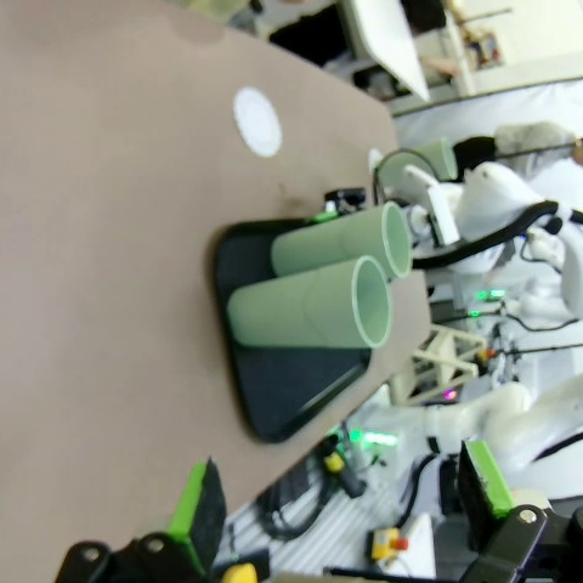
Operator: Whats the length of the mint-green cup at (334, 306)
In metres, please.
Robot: 0.170
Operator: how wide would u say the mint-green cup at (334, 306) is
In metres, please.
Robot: 0.073
